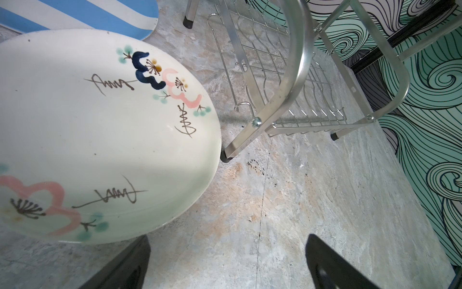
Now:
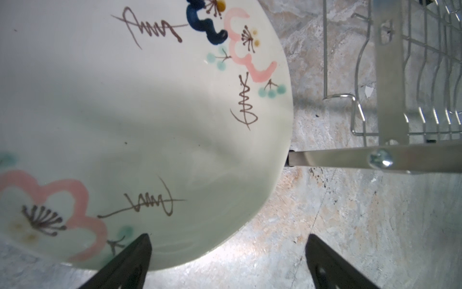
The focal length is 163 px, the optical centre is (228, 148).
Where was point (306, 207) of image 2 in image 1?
[252, 191]
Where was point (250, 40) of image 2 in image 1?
[181, 84]
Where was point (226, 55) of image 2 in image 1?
[166, 95]
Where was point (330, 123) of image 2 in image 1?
hidden
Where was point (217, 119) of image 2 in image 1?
[165, 133]
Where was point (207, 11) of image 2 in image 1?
[150, 72]
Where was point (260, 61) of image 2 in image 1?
[190, 96]
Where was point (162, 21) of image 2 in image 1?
[119, 79]
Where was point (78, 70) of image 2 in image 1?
[59, 110]
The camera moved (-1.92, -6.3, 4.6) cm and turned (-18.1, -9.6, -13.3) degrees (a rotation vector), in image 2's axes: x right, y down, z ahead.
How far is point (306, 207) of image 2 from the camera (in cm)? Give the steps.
In image 1: (252, 191)
Lens distortion: small
Without the rotation = (252, 191) rotated by (18.1, 9.6, 13.3) degrees = (275, 147)
Disparity in y = 147 − 207 = -60 px
Pixels from centre = 147 − 148 = -1 px
Depth = (focal length × move down − pixels from centre × move ahead) / disparity = (163 × (-6.3) − (-1) × 4.6) / (-60) = (-1026.9 − (-4.6)) / (-60) = -1022.3 / (-60) = 17.0 cm
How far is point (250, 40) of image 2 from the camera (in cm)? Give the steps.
In image 1: (181, 84)
Lens distortion: small, but non-square pixels can throw off triangulation
Depth by eye ≈ 13.3 cm
